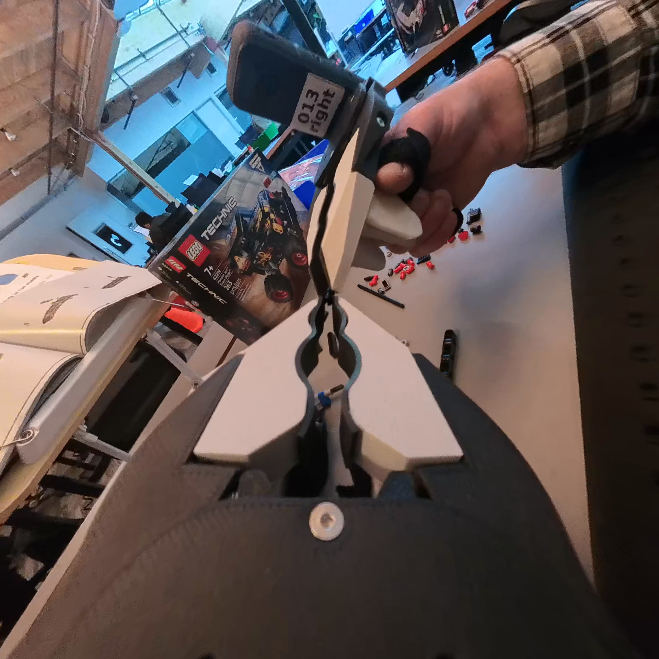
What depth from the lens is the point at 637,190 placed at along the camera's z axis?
0.20 metres

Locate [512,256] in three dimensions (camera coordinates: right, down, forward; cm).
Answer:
(16.8, -6.7, 25.4)

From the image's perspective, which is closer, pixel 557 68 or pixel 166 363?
pixel 557 68

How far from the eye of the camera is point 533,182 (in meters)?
0.29

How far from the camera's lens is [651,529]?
113 mm

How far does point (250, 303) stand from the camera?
0.38m

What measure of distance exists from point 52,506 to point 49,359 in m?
2.81

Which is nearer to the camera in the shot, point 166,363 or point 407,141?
point 407,141

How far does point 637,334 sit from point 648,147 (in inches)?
6.76

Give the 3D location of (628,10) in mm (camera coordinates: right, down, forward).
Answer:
(192, -204, 177)

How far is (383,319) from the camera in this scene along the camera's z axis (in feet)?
1.02

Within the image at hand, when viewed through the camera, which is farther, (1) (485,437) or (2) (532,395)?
(2) (532,395)

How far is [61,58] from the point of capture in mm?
4127

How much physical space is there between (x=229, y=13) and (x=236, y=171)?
7.25 m

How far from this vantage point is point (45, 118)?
4789mm

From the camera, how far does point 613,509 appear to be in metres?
0.12

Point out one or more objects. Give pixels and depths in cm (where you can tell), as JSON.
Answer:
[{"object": "pin", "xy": [327, 294]}, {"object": "Lego box", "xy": [242, 256], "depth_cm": 38.7}, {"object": "beam", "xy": [447, 351], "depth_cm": 23.0}]

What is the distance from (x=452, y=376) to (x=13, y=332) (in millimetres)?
444
